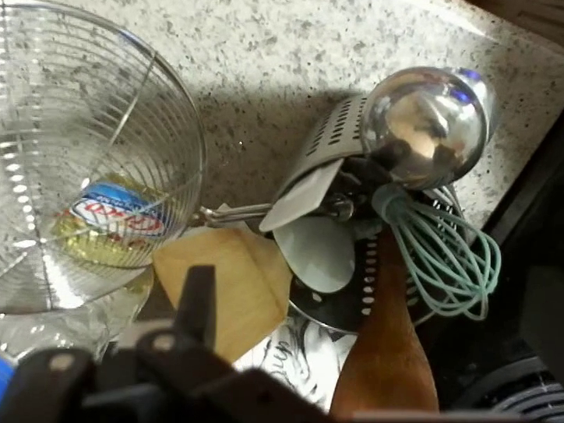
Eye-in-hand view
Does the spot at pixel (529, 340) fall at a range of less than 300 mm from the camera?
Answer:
Yes
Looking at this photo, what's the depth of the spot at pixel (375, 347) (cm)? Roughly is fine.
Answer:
I'd estimate 33 cm.
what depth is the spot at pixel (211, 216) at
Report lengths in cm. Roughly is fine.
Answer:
It's about 29 cm away.
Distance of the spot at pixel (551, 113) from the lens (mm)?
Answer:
Maybe 461 mm.
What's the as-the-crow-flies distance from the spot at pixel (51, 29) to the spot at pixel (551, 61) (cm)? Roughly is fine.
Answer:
38 cm
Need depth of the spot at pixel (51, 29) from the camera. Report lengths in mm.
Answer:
Depth: 208 mm.
